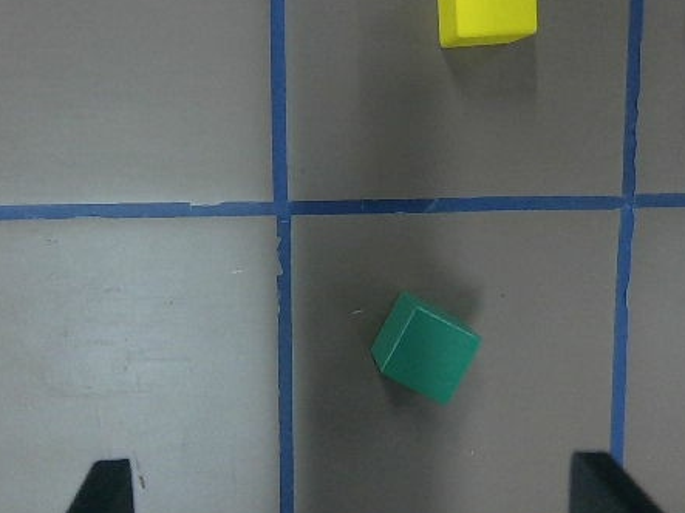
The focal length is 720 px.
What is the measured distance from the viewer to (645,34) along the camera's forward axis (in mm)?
497

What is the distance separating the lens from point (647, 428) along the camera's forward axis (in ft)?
1.79

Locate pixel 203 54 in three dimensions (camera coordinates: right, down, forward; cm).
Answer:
(-9.3, -13.5, 46.7)

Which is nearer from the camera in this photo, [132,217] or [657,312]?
[132,217]

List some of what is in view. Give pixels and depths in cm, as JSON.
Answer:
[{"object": "green cube", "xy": [425, 348], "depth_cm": 46.5}]

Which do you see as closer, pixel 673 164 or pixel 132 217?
pixel 132 217

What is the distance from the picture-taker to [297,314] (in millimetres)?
503

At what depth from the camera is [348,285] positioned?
50.3 cm

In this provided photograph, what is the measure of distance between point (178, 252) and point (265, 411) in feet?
0.42

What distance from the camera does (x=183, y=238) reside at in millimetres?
485

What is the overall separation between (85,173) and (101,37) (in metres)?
0.09

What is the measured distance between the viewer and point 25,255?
47.5cm

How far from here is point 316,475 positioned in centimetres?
52.3

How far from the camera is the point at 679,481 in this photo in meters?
0.55

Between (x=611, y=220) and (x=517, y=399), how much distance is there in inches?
5.63

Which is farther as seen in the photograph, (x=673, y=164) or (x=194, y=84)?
(x=673, y=164)

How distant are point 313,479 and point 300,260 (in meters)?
0.16

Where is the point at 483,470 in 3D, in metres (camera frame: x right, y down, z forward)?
(0.101, 0.154, 0.536)
